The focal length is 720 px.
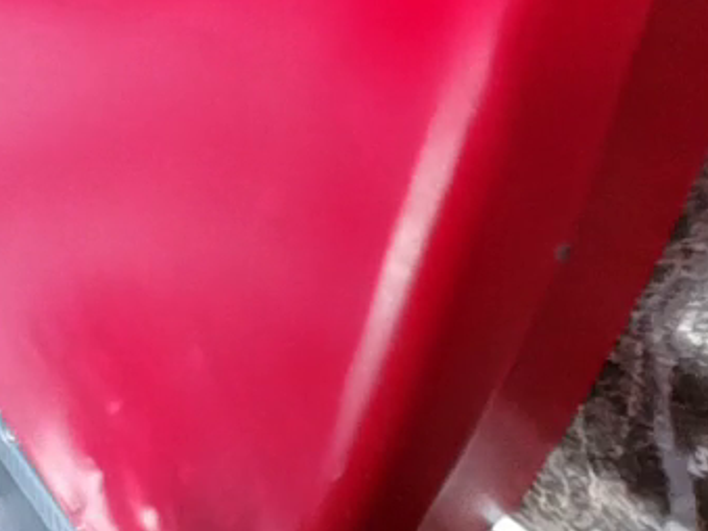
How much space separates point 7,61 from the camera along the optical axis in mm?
91

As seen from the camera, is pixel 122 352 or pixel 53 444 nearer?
pixel 122 352

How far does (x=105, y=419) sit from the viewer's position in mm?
94

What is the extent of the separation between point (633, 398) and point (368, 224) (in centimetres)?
7.3

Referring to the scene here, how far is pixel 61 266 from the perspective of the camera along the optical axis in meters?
0.092

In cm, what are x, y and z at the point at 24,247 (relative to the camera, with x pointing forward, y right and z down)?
(10.0, -5.0, -0.3)

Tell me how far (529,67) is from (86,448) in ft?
0.286

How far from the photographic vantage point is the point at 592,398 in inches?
4.41

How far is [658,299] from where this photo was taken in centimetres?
10.0

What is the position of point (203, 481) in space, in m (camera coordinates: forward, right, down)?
(0.079, -0.017, 0.025)

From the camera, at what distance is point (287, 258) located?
6.0 cm

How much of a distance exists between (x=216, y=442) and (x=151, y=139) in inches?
1.29

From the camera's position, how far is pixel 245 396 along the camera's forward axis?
69 millimetres

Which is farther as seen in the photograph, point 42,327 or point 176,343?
point 42,327

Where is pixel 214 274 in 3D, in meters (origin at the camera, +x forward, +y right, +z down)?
(0.068, -0.013, 0.001)

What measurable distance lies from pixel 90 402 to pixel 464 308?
6.4 cm

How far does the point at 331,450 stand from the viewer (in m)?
0.062

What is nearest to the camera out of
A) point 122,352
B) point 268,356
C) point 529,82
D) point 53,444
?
point 529,82

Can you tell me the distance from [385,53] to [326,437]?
0.108ft

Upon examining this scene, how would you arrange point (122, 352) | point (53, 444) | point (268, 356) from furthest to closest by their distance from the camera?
point (53, 444), point (122, 352), point (268, 356)

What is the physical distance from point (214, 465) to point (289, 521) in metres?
0.012

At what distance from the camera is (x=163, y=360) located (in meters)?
0.079

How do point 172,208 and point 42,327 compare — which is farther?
point 42,327
